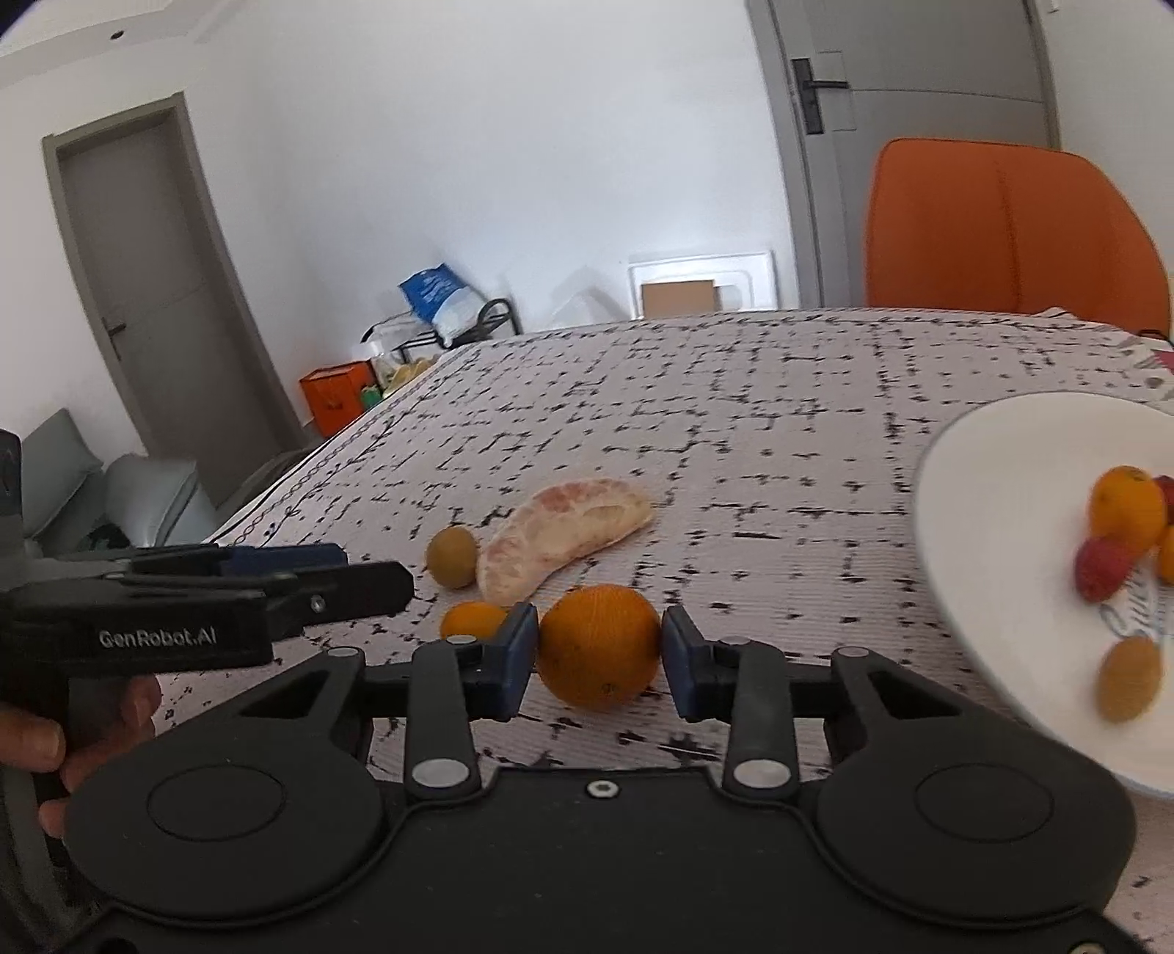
After turning this image 90 degrees to the left, is the white plate near (x=1004, y=481) in the top or bottom half?
Options: top | bottom
Answer: top
The white plate near (x=1004, y=481) sits toward which compass direction, east or west, if this photo was taken with the camera level and looking south?
Options: east | west
Answer: west
